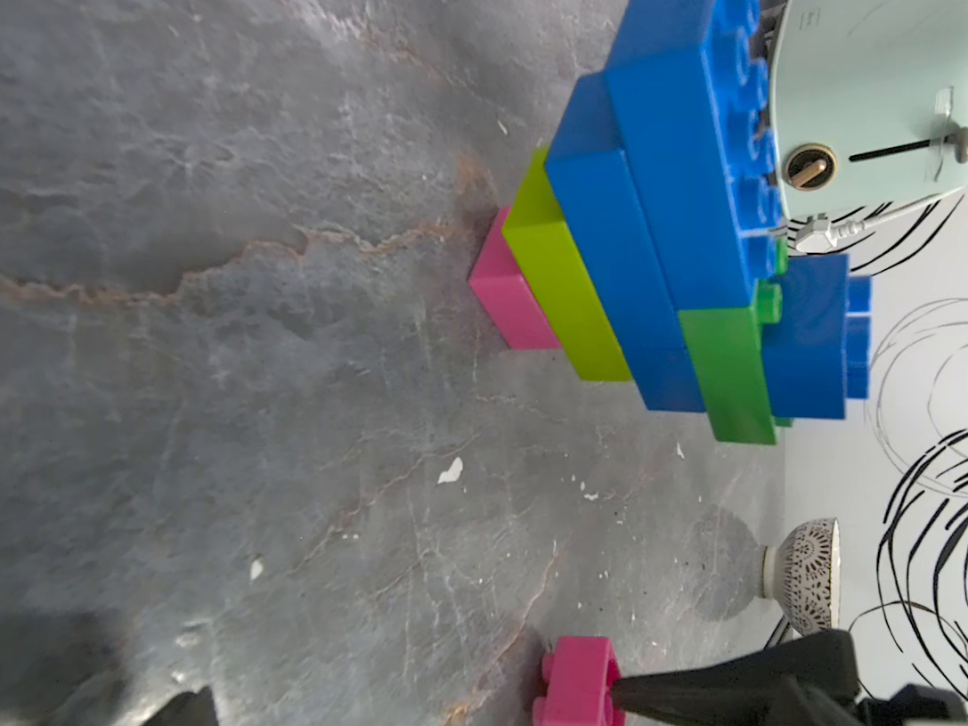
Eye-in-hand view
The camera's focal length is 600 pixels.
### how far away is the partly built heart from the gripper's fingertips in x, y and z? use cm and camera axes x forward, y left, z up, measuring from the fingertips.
(3.9, -4.2, 8.2)

